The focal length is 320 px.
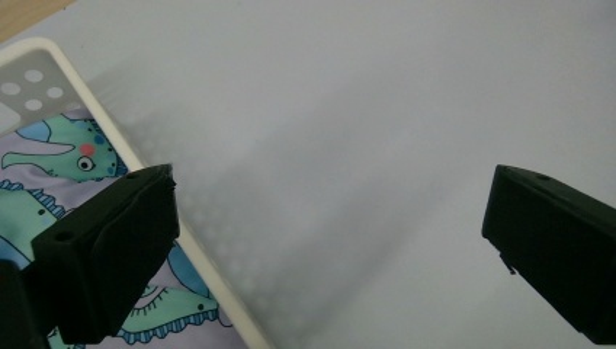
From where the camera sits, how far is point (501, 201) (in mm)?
84

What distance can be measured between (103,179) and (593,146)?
324 millimetres

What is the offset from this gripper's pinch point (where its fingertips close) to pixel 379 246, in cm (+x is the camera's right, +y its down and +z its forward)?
(3.5, 3.7, 8.4)

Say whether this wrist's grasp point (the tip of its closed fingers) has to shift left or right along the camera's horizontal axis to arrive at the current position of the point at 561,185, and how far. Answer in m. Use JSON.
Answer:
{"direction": "right", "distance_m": 0.052}

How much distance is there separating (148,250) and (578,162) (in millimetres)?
264

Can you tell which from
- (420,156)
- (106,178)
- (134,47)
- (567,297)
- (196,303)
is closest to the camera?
(567,297)

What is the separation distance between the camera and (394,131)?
226 millimetres

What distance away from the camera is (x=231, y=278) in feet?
0.633

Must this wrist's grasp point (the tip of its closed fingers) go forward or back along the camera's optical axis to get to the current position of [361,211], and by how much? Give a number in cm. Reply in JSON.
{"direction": "forward", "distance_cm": 9.2}

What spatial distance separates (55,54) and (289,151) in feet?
0.476

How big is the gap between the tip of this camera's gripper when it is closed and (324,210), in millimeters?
95

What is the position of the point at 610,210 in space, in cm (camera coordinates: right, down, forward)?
(6.4, 0.7, 6.6)

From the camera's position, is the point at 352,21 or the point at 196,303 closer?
the point at 196,303

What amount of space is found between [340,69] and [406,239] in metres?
0.137

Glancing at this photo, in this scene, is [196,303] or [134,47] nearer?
[196,303]

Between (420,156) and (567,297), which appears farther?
(420,156)

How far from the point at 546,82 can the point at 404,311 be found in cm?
20.3

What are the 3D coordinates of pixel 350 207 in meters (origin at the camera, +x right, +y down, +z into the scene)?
(0.028, 0.021, 0.207)

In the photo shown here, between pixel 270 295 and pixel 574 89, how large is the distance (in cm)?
26.5

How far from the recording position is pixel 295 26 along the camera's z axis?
0.264 m

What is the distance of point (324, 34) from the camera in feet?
0.853

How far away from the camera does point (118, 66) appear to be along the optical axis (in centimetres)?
25.4

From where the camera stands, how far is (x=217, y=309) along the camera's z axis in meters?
0.165

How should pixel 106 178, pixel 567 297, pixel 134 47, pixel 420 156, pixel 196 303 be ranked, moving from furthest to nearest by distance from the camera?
pixel 134 47, pixel 420 156, pixel 106 178, pixel 196 303, pixel 567 297

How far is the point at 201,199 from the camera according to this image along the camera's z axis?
0.212 metres

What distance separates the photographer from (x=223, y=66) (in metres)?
0.251

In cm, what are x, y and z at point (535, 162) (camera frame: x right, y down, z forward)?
(15.6, -0.9, 21.5)
